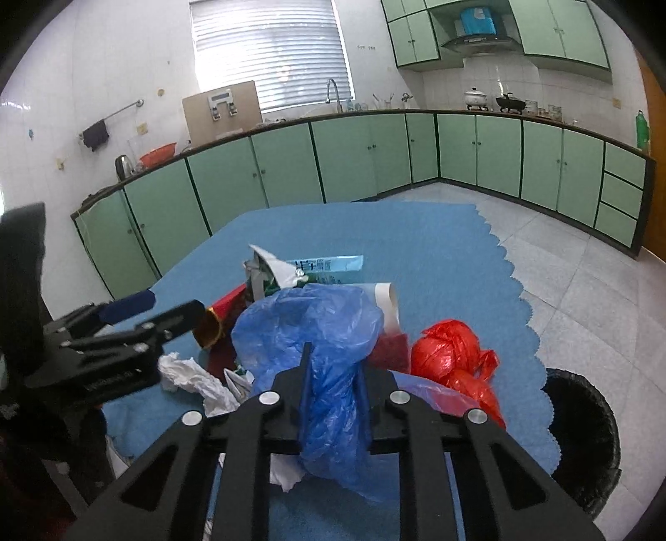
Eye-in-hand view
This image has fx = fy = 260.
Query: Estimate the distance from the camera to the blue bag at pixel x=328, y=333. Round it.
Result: 11cm
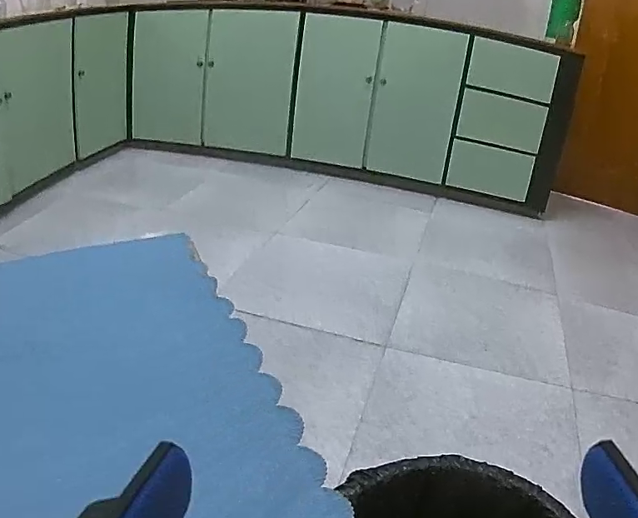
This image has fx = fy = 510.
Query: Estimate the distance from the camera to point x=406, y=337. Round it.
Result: 130cm
